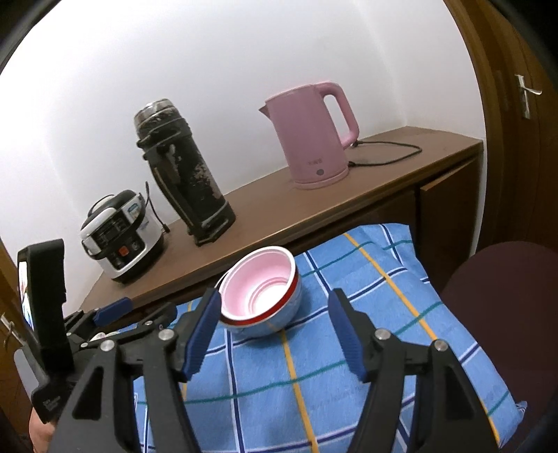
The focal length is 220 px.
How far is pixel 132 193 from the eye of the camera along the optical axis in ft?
1.523

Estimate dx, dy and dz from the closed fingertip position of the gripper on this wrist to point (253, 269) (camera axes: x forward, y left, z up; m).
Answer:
(0.186, 0.030, -0.011)

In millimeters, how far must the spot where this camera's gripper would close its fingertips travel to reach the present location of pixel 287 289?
101

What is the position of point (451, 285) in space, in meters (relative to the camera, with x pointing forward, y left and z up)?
(0.313, -0.364, -0.097)

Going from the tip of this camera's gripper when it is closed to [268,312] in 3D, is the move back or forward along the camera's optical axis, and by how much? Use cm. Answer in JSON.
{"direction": "forward", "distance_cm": 8.8}

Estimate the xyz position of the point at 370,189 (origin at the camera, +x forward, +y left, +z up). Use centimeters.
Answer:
(36.9, -18.6, 9.2)

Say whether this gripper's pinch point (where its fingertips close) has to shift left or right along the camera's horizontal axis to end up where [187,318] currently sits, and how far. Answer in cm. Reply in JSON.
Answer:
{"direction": "left", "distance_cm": 4.0}

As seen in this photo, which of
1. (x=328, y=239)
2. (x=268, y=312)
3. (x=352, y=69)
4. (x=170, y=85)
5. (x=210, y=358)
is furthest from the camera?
(x=352, y=69)

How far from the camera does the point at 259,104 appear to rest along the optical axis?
1.980 ft

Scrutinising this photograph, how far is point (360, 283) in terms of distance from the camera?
271 millimetres

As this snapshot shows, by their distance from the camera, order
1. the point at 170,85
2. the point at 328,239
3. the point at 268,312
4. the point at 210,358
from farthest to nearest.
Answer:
the point at 170,85 → the point at 328,239 → the point at 210,358 → the point at 268,312

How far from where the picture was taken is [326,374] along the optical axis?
0.191 metres

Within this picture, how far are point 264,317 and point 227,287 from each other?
9.7 cm

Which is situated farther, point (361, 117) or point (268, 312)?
point (361, 117)

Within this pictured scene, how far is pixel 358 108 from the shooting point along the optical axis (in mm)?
644

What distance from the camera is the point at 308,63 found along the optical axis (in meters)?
0.545

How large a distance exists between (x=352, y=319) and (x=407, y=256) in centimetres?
29.5

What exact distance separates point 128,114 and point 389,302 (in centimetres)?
87.5

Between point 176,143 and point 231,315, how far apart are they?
33.8 centimetres

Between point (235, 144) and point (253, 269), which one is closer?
point (253, 269)

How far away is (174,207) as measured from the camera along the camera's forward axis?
15.68 inches

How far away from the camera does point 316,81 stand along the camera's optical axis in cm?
58.2

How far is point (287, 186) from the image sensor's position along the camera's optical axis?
1.810ft

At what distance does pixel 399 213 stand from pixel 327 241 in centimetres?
18.2

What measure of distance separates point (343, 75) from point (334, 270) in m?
0.710

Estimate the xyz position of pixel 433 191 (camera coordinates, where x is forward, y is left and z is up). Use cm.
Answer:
(37.3, -36.5, 10.6)

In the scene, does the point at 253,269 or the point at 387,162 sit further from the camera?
the point at 387,162
